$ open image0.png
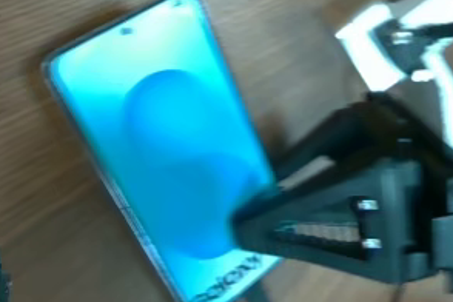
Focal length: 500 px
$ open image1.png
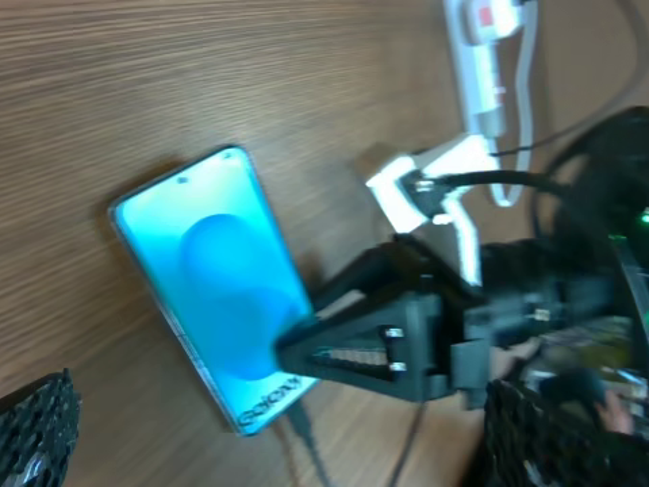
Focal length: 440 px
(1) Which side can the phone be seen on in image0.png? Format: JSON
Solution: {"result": "left"}
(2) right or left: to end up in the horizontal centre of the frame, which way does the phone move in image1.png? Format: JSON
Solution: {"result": "right"}
